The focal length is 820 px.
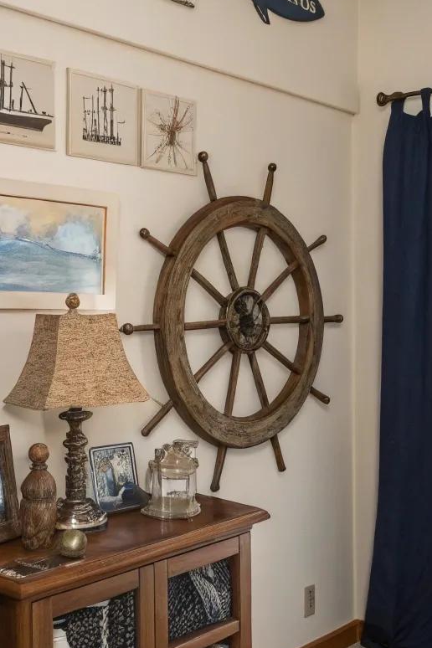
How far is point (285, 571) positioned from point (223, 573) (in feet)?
3.20

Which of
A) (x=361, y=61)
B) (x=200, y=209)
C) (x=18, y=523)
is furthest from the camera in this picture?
(x=361, y=61)

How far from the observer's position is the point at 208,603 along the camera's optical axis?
223 centimetres

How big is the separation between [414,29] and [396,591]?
92.2 inches

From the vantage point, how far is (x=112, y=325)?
81.9 inches

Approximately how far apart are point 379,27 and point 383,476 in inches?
75.8

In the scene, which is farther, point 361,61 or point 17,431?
point 361,61

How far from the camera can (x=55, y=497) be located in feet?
6.62

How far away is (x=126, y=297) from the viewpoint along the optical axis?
8.51 ft

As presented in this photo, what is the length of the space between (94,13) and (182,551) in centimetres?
158

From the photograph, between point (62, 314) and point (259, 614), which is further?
point (259, 614)

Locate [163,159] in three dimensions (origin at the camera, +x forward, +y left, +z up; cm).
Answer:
(271, 17, 54)

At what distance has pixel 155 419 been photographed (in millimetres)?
2632

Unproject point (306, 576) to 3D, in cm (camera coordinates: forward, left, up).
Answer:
(329, -36, -101)

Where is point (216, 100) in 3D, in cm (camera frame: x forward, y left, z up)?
(294, 0, 79)

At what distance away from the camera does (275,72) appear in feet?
10.4

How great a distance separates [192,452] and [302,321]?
0.83 metres

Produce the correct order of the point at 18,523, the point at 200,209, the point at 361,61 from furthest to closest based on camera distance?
the point at 361,61, the point at 200,209, the point at 18,523

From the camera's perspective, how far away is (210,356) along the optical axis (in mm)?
2882

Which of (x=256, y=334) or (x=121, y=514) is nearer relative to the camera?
(x=121, y=514)

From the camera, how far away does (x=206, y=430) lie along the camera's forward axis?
9.04ft

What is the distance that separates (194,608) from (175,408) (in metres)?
0.72

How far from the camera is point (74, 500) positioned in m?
2.12
